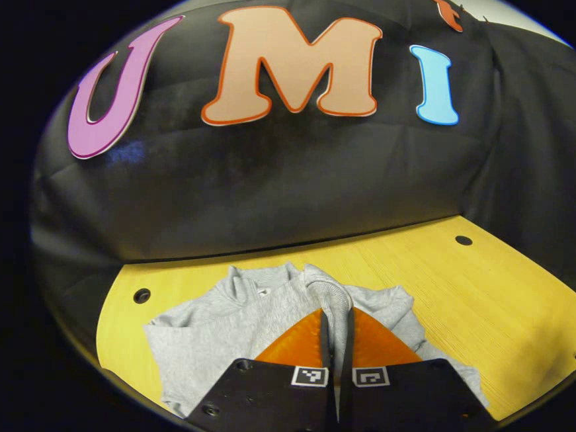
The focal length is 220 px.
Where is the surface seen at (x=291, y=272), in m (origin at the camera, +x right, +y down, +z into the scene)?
(0.004, 0.129, 0.417)

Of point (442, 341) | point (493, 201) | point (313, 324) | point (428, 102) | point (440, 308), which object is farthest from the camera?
point (493, 201)

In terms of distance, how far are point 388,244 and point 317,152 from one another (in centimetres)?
30.0

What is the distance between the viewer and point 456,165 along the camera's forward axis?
1.362ft

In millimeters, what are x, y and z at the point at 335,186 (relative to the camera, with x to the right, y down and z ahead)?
(97, -69, 427)

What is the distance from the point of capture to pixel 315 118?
0.344m

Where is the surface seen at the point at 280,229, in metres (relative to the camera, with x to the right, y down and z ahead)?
(-0.018, 0.032, 0.449)

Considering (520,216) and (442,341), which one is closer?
(442,341)

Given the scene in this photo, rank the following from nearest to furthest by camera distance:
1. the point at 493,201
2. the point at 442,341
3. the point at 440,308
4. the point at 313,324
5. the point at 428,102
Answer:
1. the point at 313,324
2. the point at 442,341
3. the point at 440,308
4. the point at 428,102
5. the point at 493,201

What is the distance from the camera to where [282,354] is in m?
0.080

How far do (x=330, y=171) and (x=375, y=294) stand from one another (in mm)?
280

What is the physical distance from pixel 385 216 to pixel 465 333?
355 millimetres

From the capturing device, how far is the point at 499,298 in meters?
0.227

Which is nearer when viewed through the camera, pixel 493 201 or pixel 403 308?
pixel 403 308

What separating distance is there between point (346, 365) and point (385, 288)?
327 mm

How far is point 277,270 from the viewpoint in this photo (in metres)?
0.419

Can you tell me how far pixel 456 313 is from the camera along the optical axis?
24.3 cm

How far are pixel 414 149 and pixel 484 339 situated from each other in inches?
18.53

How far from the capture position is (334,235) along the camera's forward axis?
489 millimetres

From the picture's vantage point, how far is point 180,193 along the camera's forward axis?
1.192ft

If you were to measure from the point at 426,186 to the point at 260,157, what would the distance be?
399 mm

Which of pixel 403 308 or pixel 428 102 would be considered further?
pixel 428 102

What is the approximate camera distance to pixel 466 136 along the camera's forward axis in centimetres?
37.7
